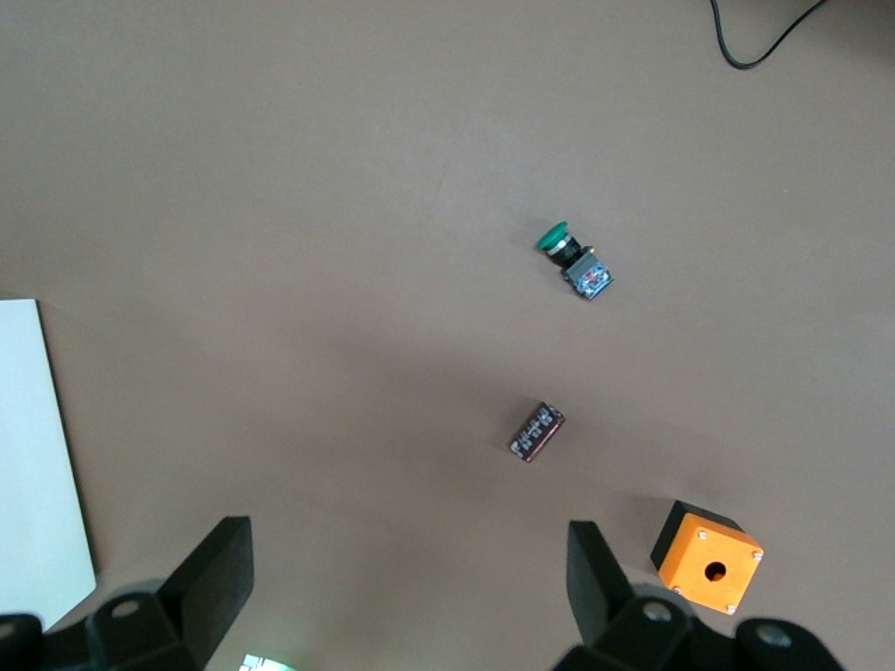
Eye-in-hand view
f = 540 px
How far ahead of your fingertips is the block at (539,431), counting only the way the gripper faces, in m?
Approximately 0.395 m.
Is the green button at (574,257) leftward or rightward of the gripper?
Right.
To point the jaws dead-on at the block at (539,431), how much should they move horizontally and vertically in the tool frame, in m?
Right by 0.107 m; down by 0.085 m.
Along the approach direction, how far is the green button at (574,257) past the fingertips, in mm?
Approximately 389 mm.
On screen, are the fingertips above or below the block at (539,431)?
Below.
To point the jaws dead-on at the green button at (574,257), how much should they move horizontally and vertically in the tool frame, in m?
Right by 0.137 m; up by 0.095 m.
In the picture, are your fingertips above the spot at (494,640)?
Yes.
